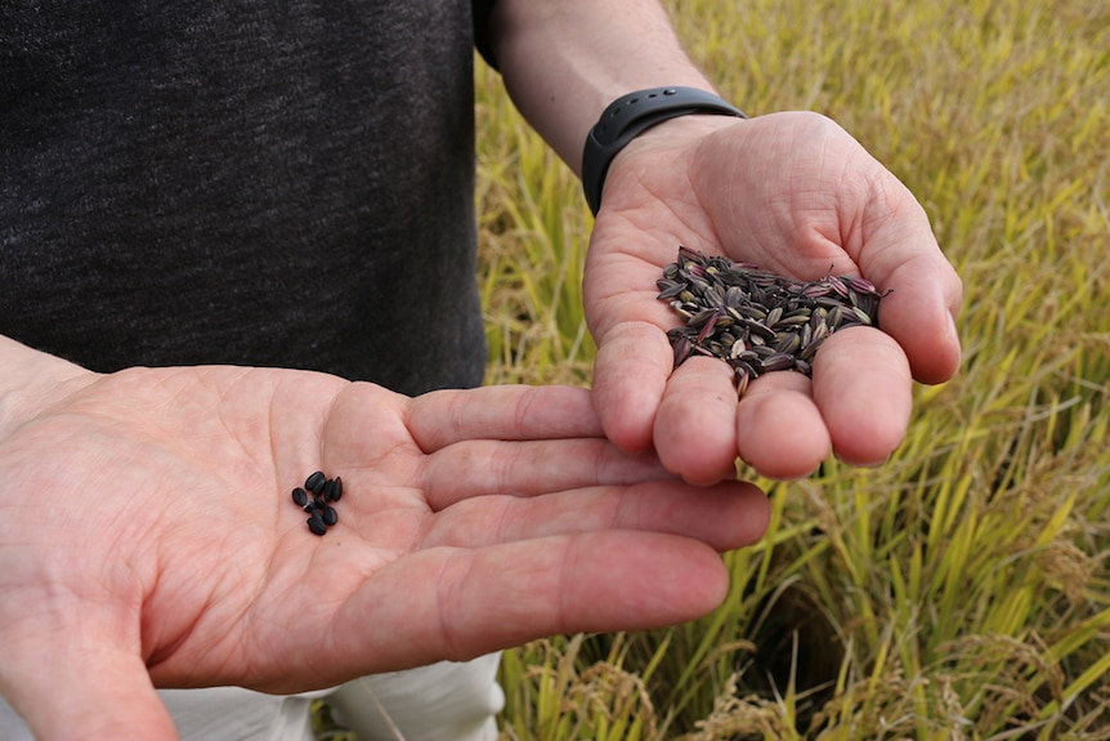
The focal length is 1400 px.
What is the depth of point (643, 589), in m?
0.39
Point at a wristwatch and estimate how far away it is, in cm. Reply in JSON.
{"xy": [636, 124], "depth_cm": 56.4}
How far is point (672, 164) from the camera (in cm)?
53.9
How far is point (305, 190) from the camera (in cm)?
54.0
